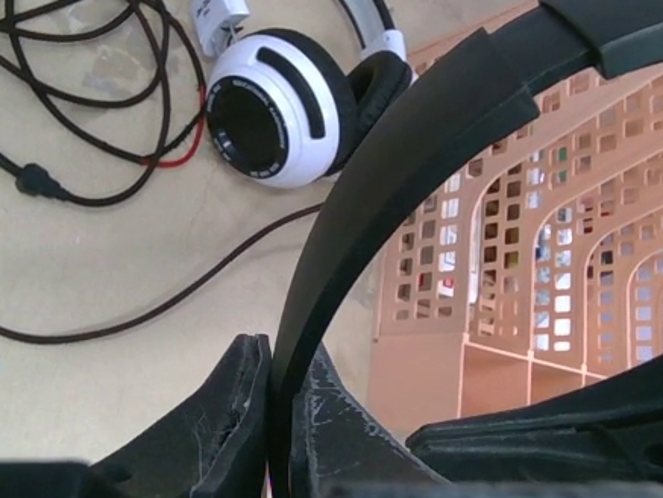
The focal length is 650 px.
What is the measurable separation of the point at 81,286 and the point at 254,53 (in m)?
0.168

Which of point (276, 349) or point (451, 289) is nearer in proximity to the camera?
point (276, 349)

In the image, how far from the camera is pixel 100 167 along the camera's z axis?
15.20 inches

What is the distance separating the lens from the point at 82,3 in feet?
1.275

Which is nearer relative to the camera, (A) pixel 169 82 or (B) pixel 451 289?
(A) pixel 169 82

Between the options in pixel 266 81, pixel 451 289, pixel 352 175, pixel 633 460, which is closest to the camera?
pixel 352 175

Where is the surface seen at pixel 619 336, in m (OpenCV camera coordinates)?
(0.278, 0.084, 0.635)

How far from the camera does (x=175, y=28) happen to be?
1.410 ft

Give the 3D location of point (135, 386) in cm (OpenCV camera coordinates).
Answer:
(-11.6, 8.1, 38.5)

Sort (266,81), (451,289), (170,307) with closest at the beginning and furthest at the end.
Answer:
(266,81) → (170,307) → (451,289)

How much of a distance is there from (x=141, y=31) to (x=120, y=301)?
174 mm

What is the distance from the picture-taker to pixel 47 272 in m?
0.359

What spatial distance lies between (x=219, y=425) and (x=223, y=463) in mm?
14

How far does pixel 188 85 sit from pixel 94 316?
0.165 meters

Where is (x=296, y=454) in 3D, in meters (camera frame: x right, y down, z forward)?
(-0.004, 0.026, 0.082)

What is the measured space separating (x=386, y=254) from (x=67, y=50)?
0.918 ft

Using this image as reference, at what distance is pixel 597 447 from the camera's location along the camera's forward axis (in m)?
0.221

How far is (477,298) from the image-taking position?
21.69 inches

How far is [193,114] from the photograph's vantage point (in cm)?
43.2

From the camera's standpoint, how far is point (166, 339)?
0.401m

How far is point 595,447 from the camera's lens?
8.71 inches

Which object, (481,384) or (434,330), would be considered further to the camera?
(481,384)

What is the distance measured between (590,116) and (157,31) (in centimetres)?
29.2
